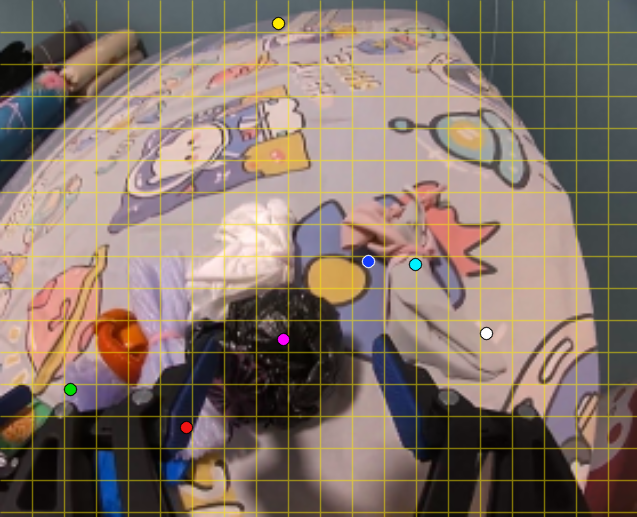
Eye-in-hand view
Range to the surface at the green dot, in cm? Approximately 11.2 cm.
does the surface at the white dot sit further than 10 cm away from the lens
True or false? True.
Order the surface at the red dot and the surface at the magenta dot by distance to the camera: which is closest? The surface at the red dot, it seems.
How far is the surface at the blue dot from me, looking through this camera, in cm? Its depth is about 20.7 cm.
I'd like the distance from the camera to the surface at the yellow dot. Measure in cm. 93.5 cm, roughly.
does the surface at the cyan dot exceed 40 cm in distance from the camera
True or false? False.
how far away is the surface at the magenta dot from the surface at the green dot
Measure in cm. Just about 14.1 cm.
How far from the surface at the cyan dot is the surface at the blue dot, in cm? Straight line: 4.4 cm.
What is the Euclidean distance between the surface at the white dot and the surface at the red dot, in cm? Straight line: 15.5 cm.
